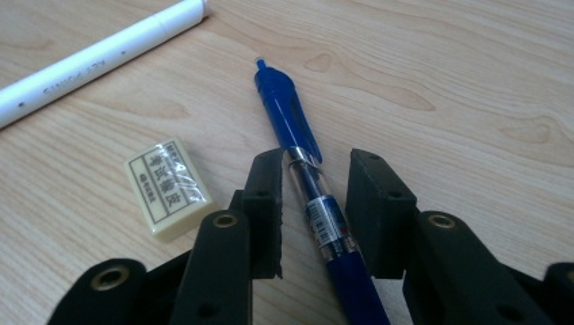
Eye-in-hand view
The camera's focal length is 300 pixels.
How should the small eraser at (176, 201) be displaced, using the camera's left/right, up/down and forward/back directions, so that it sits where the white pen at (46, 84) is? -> left by 6.9 cm, then up by 4.7 cm, then forward by 3.0 cm
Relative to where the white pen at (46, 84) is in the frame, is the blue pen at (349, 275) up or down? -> down
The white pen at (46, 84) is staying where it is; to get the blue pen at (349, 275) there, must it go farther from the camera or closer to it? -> farther
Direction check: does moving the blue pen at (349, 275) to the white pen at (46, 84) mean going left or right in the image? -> left
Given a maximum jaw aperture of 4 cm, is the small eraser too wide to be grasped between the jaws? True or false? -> false
